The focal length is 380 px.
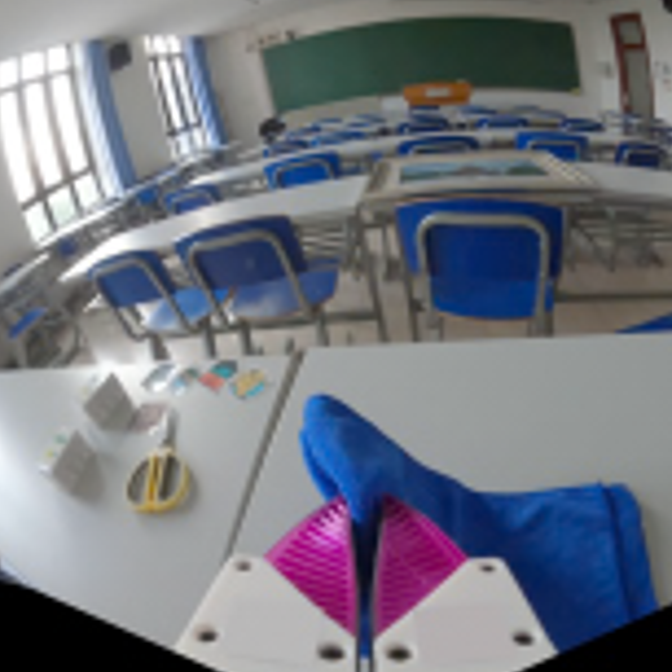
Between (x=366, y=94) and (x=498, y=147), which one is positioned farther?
(x=366, y=94)

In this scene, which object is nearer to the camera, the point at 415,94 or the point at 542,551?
the point at 542,551

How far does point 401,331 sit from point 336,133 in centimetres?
165.1

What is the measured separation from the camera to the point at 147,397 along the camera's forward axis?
0.49 meters

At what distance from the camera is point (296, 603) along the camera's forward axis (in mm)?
75

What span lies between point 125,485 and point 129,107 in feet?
17.83

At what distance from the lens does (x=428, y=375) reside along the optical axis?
406 millimetres

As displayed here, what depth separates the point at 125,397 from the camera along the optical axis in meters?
0.50

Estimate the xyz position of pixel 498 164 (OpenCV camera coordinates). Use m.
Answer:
(0.503, -0.552, 1.057)

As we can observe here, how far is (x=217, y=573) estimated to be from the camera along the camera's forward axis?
0.873 ft

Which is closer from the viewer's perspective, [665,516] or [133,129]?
[665,516]

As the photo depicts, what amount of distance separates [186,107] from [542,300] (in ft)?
22.70

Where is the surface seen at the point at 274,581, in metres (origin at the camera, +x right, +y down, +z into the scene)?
(-0.017, 0.063, 0.083)

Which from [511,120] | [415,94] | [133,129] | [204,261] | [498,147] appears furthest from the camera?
[415,94]

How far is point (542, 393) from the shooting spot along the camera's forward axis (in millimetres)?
345

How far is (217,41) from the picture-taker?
5102mm

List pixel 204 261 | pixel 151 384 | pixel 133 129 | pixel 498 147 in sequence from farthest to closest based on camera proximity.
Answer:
pixel 133 129 > pixel 498 147 > pixel 204 261 > pixel 151 384

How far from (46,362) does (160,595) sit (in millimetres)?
3213

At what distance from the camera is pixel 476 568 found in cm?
8.5

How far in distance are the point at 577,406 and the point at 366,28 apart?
680.4 centimetres

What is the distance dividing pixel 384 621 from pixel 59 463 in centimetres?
46.4

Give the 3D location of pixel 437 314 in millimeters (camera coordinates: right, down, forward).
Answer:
(283, -64, 1056)

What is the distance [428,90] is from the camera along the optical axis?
4.50 metres
